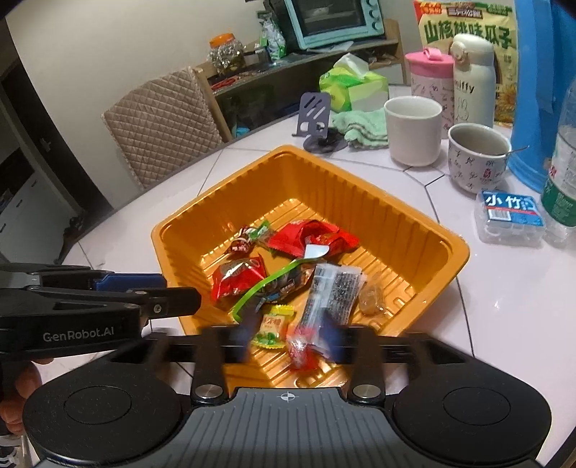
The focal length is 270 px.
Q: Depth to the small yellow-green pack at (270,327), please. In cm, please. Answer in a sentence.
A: The estimated depth of the small yellow-green pack at (270,327) from the camera is 24 cm.
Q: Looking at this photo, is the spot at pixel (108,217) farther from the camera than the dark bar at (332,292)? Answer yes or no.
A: Yes
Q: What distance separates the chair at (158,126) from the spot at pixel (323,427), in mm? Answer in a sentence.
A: Going straight from the chair at (158,126) to the spot at pixel (323,427) covers 1188 mm.
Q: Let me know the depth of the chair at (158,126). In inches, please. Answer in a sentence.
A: From where the picture was taken, the chair at (158,126) is about 37 in away.
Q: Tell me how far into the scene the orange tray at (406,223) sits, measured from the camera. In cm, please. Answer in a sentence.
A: From the lens, the orange tray at (406,223) is about 22 cm away.
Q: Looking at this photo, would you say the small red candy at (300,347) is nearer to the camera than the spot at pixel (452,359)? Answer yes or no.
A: No
